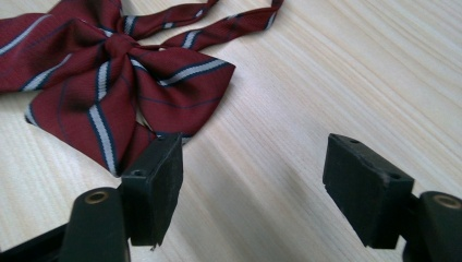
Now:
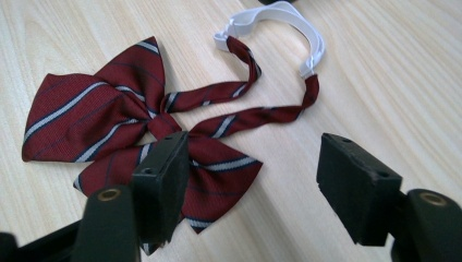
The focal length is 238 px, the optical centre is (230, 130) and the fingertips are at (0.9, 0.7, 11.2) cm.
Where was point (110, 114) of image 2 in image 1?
[62, 41]
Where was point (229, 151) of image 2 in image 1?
[196, 54]
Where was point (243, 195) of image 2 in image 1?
[219, 104]
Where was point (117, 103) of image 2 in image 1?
[68, 28]
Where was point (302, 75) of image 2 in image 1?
out of view
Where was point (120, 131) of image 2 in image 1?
[74, 57]
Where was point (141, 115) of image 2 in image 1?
[96, 37]
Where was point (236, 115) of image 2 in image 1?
[202, 30]
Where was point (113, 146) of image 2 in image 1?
[67, 71]
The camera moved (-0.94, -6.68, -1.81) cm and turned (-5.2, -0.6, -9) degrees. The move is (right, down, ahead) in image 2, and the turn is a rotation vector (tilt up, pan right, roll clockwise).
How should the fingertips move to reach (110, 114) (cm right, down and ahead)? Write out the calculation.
In image 1: (62, 41)
Lens distortion: small
Without the rotation = (62, 41) rotated by (5.2, 0.6, 9) degrees = (77, -10)
Shift in y = -10 - 114 = -124 px
Pixels from centre = -10 - 130 = -140 px
Depth = (focal length × move down - pixels from centre × move ahead) / shift = (238 × (-6.68) - (-140) × (-1.81)) / (-124) = (-1589.84 - 253.4) / (-124) = -1843.24 / (-124) = 14.9 cm
Right of the camera = (x - centre x) × depth / focal length = (110 - 230) × 14.9 / 238 = -7.5 cm
Down from the camera = (y - centre y) × depth / focal length = (114 - 130) × 14.9 / 238 = -1.0 cm
From the fingertips = (right, down, depth) - fingertips = (-7.5, -1.0, 14.9) - (0.9, 0.7, 11.2) = (-8.4, -1.7, 3.7) cm
Between the fingers? no
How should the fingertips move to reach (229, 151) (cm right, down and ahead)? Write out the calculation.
In image 1: (196, 54)
Lens distortion: small
Without the rotation = (196, 54) rotated by (5.2, 0.6, 9) degrees = (212, 25)
Shift in y = 25 - 151 = -126 px
Pixels from centre = 25 - 130 = -105 px
Depth = (focal length × move down - pixels from centre × move ahead) / shift = (238 × (-6.68) - (-105) × (-1.81)) / (-126) = (-1589.84 - 190.05) / (-126) = -1779.89 / (-126) = 14.1 cm
Right of the camera = (x - centre x) × depth / focal length = (229 - 230) × 14.1 / 238 = -0.1 cm
Down from the camera = (y - centre y) × depth / focal length = (151 - 130) × 14.1 / 238 = 1.2 cm
From the fingertips = (right, down, depth) - fingertips = (-0.1, 1.2, 14.1) - (0.9, 0.7, 11.2) = (-1.0, 0.5, 2.9) cm
Between the fingers? no
